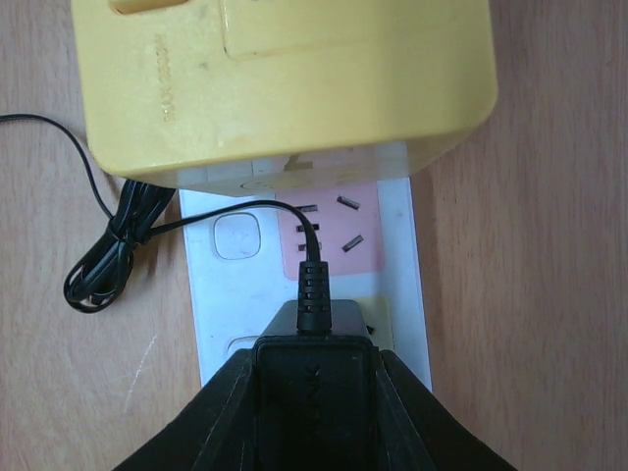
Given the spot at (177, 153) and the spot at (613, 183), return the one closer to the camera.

The spot at (177, 153)

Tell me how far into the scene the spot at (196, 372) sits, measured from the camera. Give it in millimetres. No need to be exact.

Approx. 159 millimetres

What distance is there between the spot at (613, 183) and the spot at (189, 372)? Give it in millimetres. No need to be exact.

Approx. 192 millimetres

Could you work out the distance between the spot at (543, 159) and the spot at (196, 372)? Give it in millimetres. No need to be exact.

Approx. 168 millimetres

